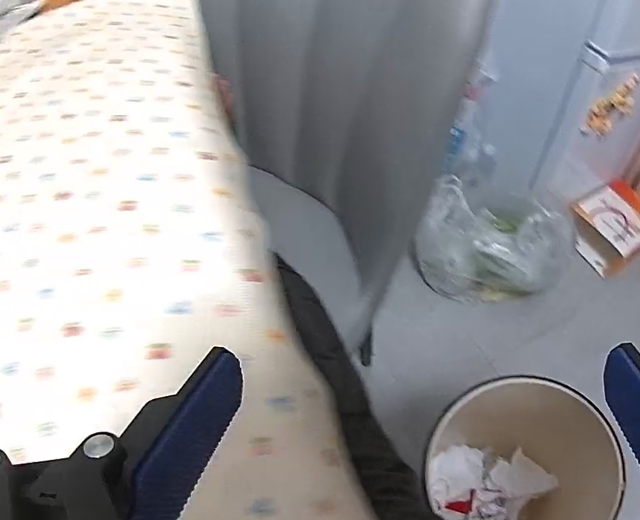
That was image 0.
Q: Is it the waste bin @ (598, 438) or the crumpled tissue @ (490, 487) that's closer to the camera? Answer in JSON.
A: {"result": "waste bin"}
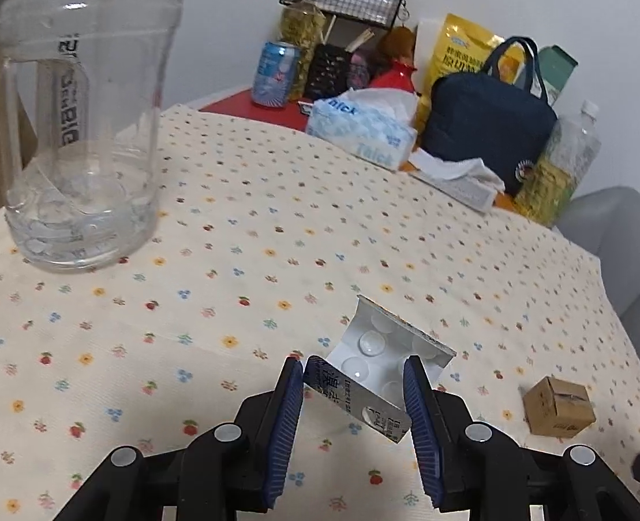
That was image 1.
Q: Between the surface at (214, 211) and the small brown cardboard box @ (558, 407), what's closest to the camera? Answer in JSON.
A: {"result": "small brown cardboard box @ (558, 407)"}
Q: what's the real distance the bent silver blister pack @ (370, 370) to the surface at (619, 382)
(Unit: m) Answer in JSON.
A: {"result_m": 0.311}
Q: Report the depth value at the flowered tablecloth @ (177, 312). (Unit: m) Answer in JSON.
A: {"result_m": 0.191}
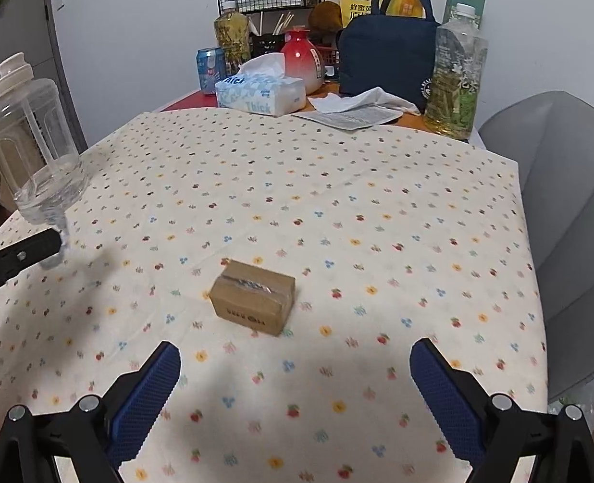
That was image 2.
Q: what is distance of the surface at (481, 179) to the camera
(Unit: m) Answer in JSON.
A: {"result_m": 0.322}
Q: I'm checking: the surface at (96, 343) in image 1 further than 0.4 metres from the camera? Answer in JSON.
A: {"result": false}
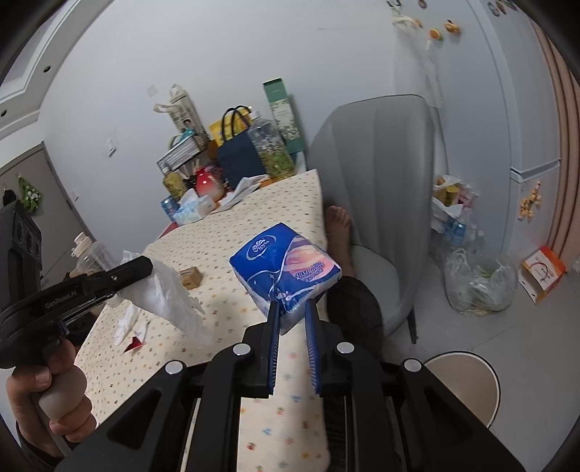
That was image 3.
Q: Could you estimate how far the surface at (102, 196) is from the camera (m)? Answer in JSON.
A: {"result_m": 1.166}
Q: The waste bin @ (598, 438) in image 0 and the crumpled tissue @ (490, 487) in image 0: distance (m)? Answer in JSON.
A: {"result_m": 0.206}
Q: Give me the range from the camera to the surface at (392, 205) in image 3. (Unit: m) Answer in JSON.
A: {"result_m": 0.520}
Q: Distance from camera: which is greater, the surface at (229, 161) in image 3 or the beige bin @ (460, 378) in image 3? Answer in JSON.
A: {"result": "surface at (229, 161) in image 3"}
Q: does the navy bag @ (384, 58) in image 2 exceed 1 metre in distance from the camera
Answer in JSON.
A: {"result": false}
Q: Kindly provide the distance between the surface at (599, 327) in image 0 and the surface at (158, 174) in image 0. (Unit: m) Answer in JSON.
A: {"result_m": 1.100}
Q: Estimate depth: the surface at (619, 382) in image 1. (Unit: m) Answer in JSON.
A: {"result_m": 0.243}
